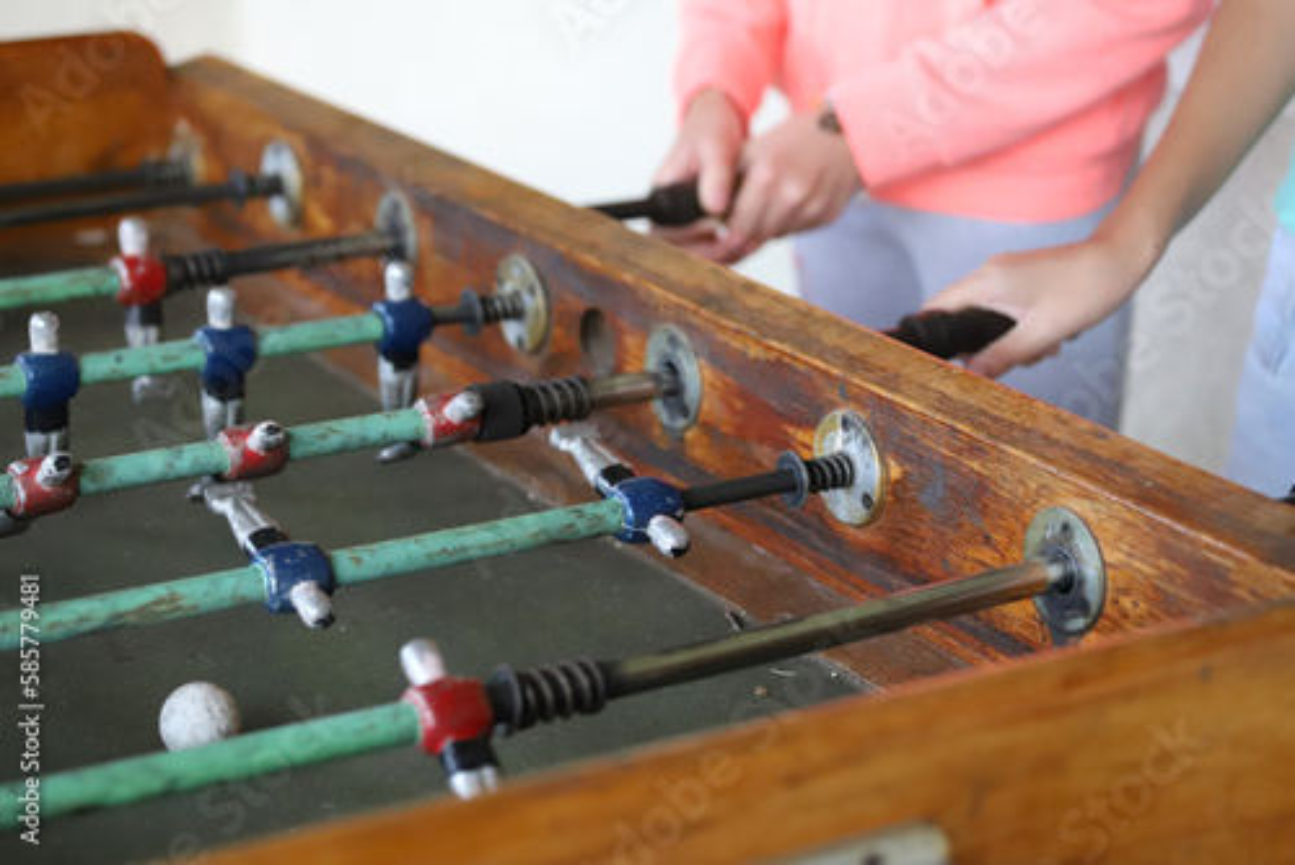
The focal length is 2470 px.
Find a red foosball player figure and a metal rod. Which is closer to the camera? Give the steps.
Red foosball player figure: pixel (141, 299), depth ≈ 146.2 cm
Metal rod: pixel (832, 628), depth ≈ 104.8 cm
Comparison: 104.8 < 146.2
Closer: metal rod
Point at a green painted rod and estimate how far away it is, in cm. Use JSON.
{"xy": [319, 335], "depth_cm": 138.1}
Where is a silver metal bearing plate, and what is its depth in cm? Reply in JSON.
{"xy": [1083, 571], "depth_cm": 111.7}
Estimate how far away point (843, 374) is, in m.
1.225
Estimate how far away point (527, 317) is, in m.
1.448
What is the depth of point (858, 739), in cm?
91.1
